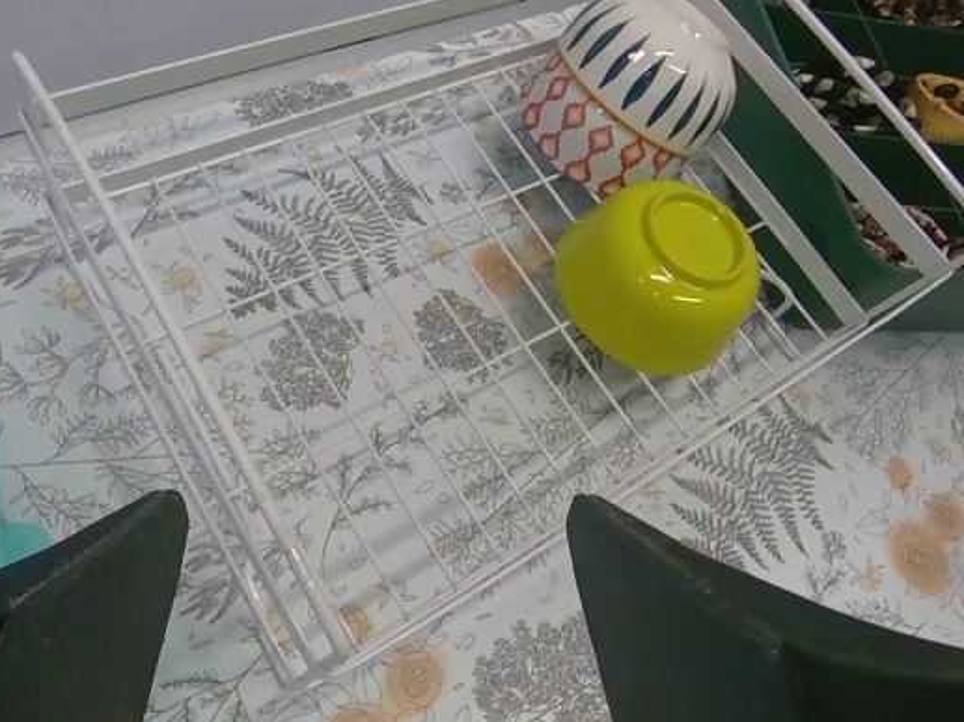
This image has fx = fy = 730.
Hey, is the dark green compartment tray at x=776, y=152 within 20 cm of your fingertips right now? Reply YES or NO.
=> NO
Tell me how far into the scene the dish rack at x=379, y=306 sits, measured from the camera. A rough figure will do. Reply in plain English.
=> Relative to the camera, the dish rack sits at a depth of 43 cm.
